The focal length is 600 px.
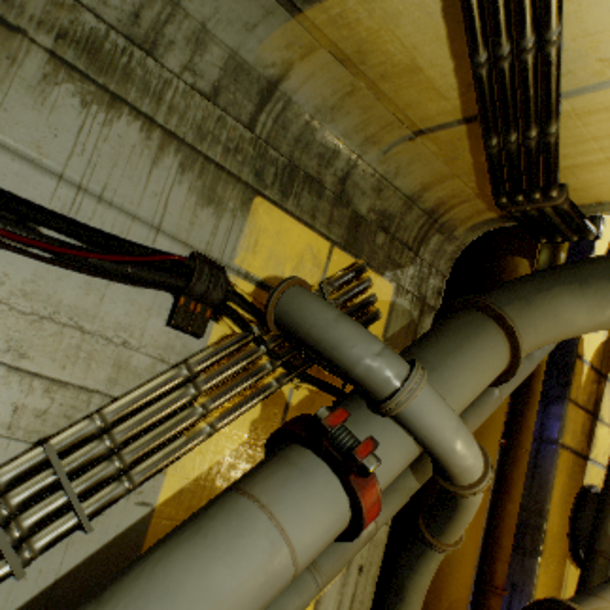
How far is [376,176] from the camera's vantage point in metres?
3.91

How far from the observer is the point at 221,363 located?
3121 mm

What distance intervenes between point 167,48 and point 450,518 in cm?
303

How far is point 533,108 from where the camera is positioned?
2.99m

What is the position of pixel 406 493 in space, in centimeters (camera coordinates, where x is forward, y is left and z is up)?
(362, -62, -115)

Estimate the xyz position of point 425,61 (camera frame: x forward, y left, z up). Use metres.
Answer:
(3.04, -0.60, 1.20)

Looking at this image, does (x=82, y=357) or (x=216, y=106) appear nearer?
(x=82, y=357)

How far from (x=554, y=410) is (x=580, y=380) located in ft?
1.54

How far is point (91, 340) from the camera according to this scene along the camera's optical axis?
106 inches

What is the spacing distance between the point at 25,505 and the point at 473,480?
87.1 inches

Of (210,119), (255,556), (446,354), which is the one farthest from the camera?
(446,354)

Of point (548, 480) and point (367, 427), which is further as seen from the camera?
point (548, 480)

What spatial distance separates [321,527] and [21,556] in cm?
125

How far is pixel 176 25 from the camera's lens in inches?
116

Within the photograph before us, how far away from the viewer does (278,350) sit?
339 centimetres

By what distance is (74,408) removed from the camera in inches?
104

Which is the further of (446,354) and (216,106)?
(446,354)

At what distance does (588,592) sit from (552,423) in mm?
2063

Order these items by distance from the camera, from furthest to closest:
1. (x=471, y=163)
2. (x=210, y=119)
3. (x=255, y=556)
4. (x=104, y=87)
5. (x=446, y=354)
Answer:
(x=471, y=163) → (x=446, y=354) → (x=210, y=119) → (x=104, y=87) → (x=255, y=556)

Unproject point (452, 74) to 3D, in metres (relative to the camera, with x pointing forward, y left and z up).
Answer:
(3.08, -0.74, 1.15)

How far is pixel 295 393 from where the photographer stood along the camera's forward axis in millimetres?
3545

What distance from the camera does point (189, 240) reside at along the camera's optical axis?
120 inches

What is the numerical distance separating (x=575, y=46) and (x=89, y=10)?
2143 millimetres
